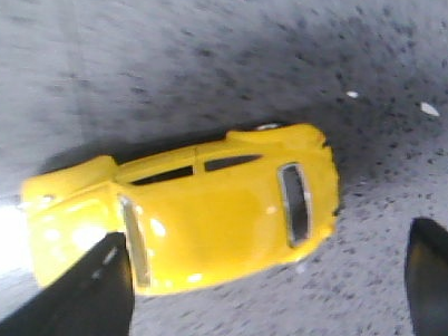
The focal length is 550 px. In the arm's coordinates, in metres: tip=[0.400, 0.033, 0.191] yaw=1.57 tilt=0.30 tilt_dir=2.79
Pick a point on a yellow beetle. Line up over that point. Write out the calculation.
Yellow beetle: pixel (210, 213)
Spot straight below the gripper: (261, 215)
Offset right in the picture ≈ -0.015 m
Offset up in the picture ≈ 0.002 m
Picture right, in the arm's axes = (cos(yaw), sin(yaw)) = (cos(1.57), sin(1.57)) = (0.001, 1.000)
Picture up, in the arm's axes = (-sin(yaw), cos(yaw)) = (-1.000, 0.001)
Move = offset right × picture right + offset up × picture up = -0.015 × (0.001, 1.000) + 0.002 × (-1.000, 0.001) = (-0.002, -0.015) m
Goal = tip + move = (0.400, 0.033) + (-0.002, -0.015) = (0.398, 0.018) m
Distance to move = √((-0.002)² + (-0.015)²) = 0.015 m
Lined up already (within 0.02 m)? 0.015 < 0.02, so yes
